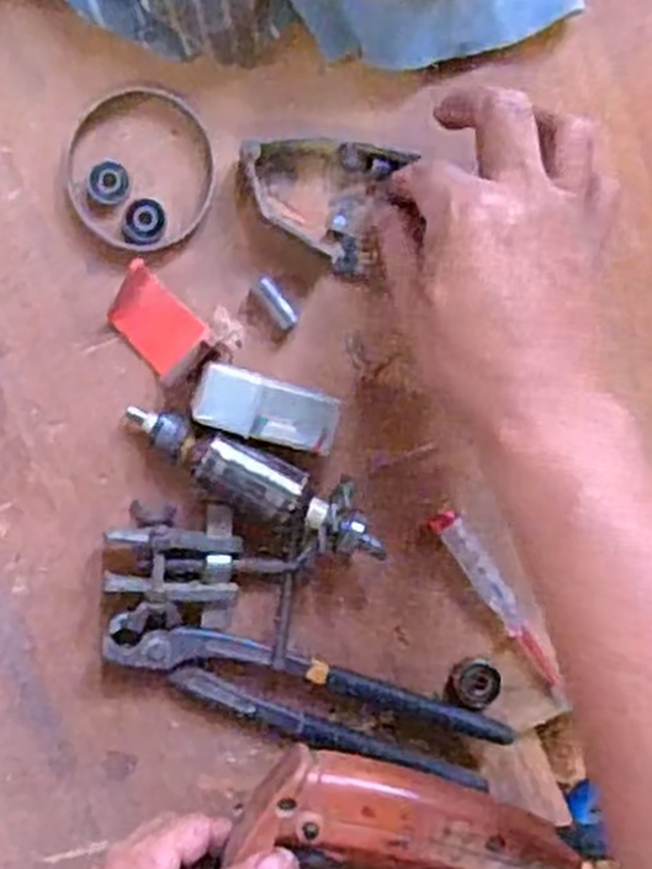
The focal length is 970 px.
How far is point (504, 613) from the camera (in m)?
0.505
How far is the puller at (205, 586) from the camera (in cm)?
49.2
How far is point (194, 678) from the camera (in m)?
0.498
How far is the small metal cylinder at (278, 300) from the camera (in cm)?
48.7
